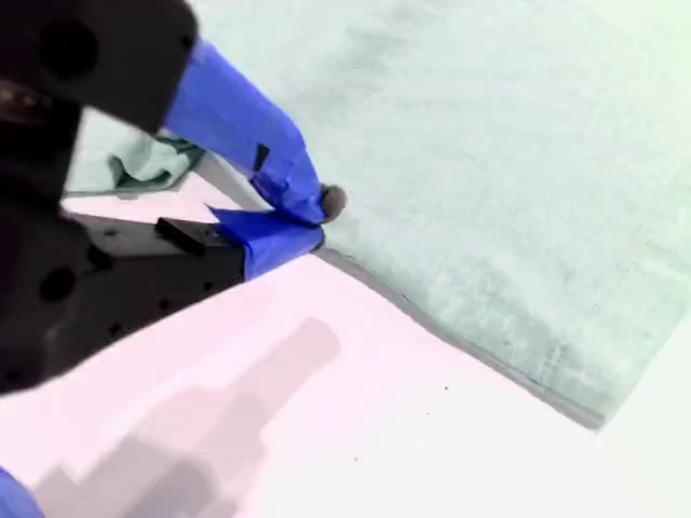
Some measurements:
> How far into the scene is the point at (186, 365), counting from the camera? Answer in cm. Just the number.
14.1
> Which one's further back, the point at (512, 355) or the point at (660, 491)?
point at (512, 355)
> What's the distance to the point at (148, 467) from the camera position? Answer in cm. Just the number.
12.4
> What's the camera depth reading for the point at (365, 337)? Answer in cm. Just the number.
12.8
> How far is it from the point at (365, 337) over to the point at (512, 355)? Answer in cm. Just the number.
4.1
